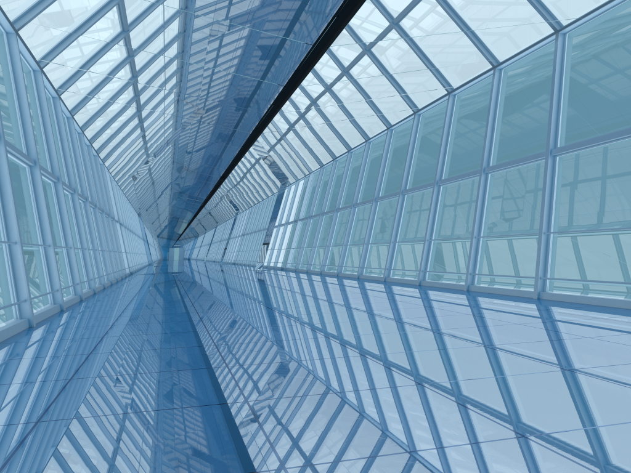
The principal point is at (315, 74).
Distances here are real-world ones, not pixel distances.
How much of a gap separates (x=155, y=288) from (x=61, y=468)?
464 inches

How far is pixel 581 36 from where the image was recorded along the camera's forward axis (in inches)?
2021

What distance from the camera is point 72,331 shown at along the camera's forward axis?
5587 mm

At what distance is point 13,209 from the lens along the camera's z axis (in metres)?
6.36

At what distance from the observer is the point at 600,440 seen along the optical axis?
6.84 feet

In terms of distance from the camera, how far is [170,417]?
2.52 meters

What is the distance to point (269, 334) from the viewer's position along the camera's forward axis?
198 inches

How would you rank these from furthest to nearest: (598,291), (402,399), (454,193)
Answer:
(598,291) → (454,193) → (402,399)

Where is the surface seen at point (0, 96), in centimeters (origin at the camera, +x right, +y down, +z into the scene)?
(-1533, 109, 2542)

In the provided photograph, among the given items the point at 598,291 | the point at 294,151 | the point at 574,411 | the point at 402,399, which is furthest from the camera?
the point at 598,291

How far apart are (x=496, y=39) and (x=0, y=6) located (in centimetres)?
813

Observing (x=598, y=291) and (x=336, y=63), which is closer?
(x=336, y=63)

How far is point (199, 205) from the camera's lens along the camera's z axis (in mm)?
31345

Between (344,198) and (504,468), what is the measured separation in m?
34.5

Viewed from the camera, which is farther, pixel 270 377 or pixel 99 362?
pixel 99 362

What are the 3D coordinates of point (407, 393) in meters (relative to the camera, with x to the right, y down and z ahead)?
(0.50, 1.74, 2.85)

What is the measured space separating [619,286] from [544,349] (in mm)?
47766

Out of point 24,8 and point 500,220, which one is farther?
point 500,220

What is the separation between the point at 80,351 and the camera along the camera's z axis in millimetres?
4391

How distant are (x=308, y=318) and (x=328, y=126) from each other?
807cm

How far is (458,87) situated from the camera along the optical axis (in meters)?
12.7

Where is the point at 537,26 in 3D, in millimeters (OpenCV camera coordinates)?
(3779, -816, 8900)

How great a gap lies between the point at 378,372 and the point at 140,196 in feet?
104
